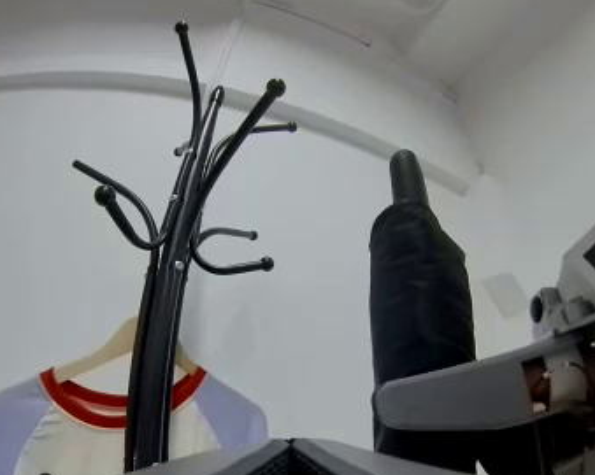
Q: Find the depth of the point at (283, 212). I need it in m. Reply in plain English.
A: From the viewpoint of this photo, the point at (283, 212) is 0.859 m away.
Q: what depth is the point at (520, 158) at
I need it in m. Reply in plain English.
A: The depth of the point at (520, 158) is 1.228 m.
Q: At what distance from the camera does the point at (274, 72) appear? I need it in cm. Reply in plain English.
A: From the viewpoint of this photo, the point at (274, 72) is 113.3 cm away.
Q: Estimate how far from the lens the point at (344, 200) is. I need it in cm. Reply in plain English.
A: The camera is separated from the point at (344, 200) by 98.2 cm.
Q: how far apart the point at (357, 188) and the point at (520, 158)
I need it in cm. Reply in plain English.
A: The segment joining the point at (357, 188) and the point at (520, 158) has a length of 102.4 cm.
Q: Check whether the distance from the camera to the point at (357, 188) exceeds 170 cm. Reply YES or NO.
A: NO
